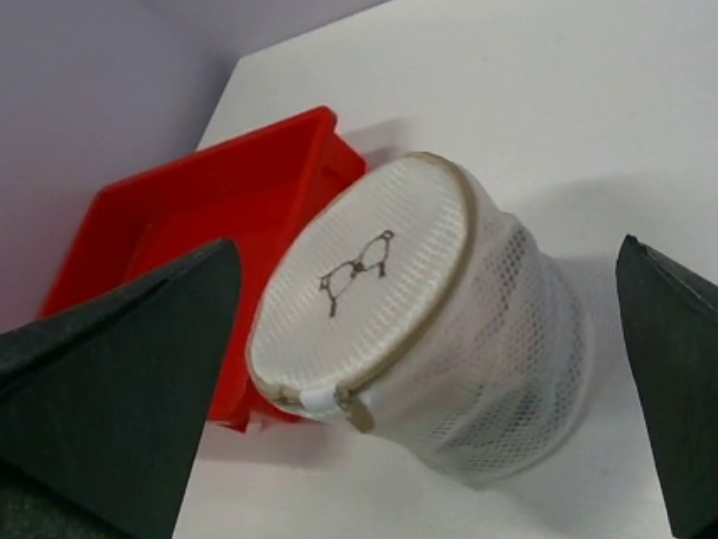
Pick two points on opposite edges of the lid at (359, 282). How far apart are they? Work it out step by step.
Actual size: about 15.4 cm
Endpoints: (269, 391), (456, 168)
Size in pixels = sqrt((456 - 269)^2 + (391 - 168)^2) = 291 px
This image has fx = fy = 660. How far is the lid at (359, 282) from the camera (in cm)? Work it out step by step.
Depth = focal length * actual size / size in pixels = 660 * 15.4 / 291 = 34.9 cm
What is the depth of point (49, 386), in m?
0.080
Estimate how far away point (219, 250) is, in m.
0.139
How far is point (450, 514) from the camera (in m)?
0.422
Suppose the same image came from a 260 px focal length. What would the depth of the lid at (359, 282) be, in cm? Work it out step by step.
Depth = focal length * actual size / size in pixels = 260 * 15.4 / 291 = 13.8 cm
